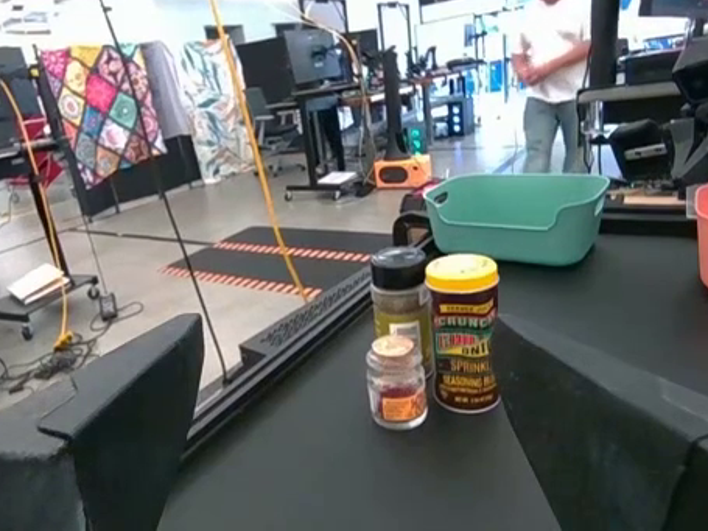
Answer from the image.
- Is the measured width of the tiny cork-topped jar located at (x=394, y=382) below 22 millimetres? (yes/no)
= No
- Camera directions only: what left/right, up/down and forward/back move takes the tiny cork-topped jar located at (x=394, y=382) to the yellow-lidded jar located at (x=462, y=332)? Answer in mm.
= right 48, then up 35, then forward 1
